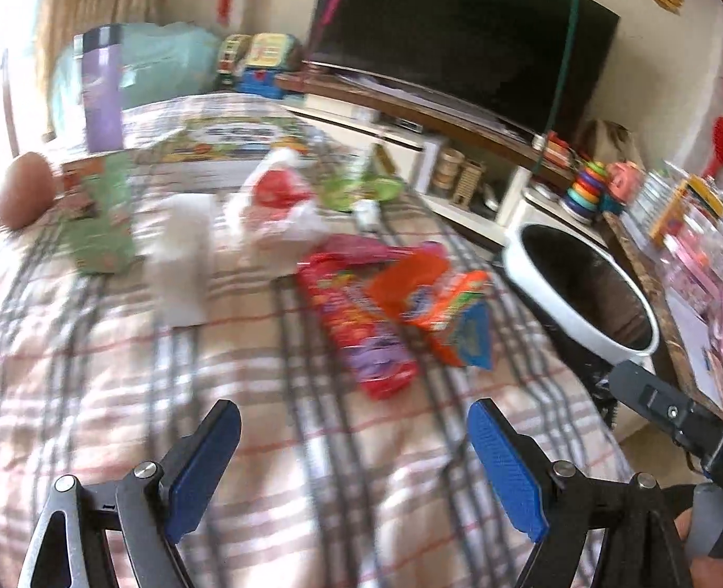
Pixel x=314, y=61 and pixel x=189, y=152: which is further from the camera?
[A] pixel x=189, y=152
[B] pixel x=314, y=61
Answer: [B]
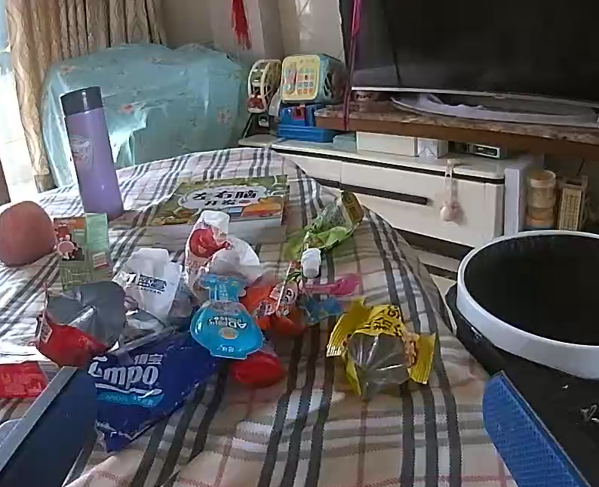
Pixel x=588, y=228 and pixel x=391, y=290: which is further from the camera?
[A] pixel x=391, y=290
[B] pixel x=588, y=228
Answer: [B]
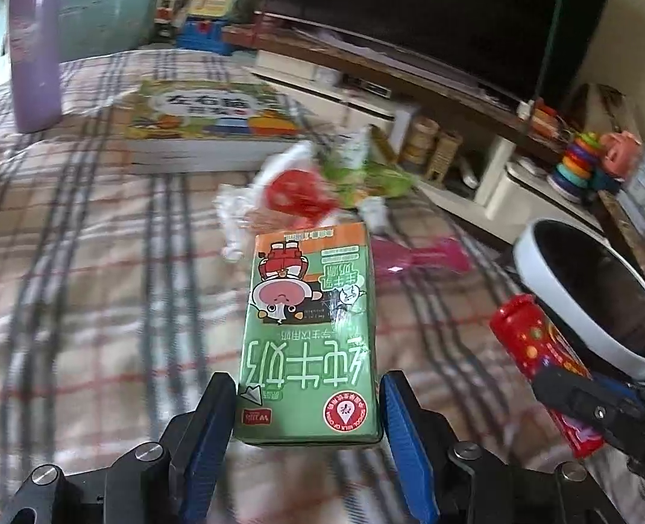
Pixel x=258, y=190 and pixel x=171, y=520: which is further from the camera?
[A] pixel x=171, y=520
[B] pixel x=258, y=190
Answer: [B]
